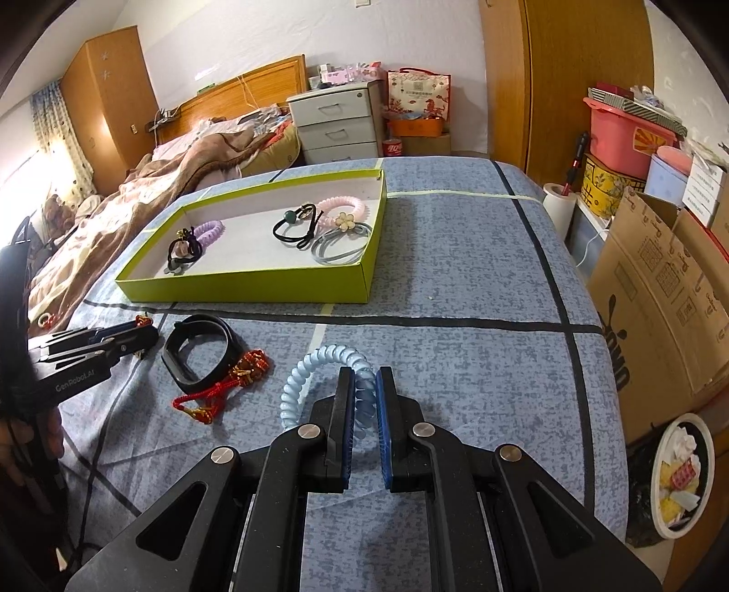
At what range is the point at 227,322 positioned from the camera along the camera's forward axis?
18.9 cm

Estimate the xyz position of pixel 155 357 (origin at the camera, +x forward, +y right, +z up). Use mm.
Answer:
(175, -164, -41)

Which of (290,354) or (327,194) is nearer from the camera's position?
(290,354)

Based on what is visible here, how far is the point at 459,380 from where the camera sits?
13.4 cm

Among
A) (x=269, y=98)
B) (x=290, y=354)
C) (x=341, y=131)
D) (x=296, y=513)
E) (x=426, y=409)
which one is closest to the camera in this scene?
(x=296, y=513)

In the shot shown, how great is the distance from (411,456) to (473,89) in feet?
5.945

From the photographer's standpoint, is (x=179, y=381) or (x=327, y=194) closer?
(x=179, y=381)

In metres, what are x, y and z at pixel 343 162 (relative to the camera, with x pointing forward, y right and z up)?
(0.363, -0.027, 0.204)

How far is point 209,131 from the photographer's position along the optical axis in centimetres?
131.4

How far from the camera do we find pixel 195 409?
0.477 feet

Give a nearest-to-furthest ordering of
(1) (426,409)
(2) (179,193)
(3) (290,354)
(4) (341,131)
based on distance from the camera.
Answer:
(1) (426,409), (3) (290,354), (2) (179,193), (4) (341,131)

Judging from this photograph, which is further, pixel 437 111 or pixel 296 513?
pixel 437 111

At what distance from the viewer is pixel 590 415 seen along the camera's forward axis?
0.336ft

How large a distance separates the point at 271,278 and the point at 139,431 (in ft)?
0.484

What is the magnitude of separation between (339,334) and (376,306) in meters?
0.030

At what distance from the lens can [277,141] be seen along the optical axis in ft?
3.646

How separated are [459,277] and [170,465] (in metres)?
0.224

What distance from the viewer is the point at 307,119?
1.111 metres

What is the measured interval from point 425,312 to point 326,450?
113mm

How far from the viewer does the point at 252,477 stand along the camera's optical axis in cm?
6.1

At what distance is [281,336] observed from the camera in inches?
6.84

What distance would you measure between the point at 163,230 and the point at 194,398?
260mm

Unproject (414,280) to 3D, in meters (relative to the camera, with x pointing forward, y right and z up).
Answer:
(0.188, 0.035, 0.017)
